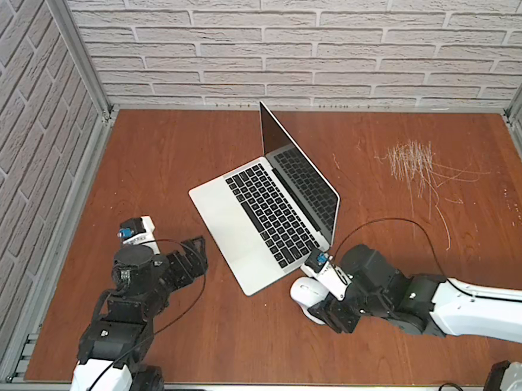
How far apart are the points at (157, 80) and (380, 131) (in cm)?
63.9
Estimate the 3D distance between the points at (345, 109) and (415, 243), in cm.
45.9
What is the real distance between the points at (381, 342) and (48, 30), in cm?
99.4
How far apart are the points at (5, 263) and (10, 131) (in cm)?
26.0
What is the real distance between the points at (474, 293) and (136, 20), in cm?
93.5
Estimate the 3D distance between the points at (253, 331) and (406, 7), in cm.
80.2
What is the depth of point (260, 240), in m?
0.961
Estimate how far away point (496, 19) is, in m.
1.043
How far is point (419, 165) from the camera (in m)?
1.115
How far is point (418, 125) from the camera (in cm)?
120.4
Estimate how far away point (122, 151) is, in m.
1.136
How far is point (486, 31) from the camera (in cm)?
107.3
